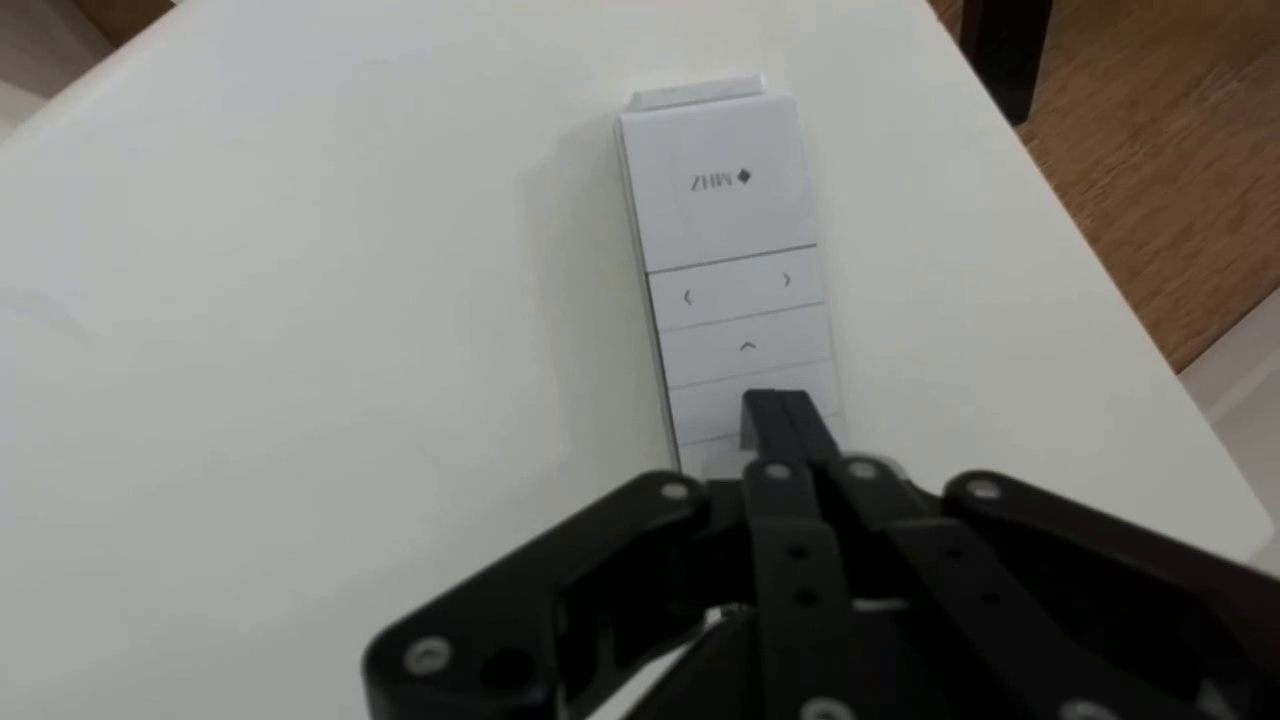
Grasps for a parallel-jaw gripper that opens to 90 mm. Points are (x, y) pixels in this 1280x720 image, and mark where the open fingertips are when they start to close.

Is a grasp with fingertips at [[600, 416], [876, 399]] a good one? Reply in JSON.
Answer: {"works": true}

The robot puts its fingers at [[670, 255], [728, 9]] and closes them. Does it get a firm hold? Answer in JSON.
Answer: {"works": false, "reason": "finger_hits_object"}

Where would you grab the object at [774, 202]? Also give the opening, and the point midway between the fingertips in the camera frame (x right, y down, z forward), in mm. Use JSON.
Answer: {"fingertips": [[592, 297], [848, 249]], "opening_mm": 66, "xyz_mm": [20, -23, 184]}

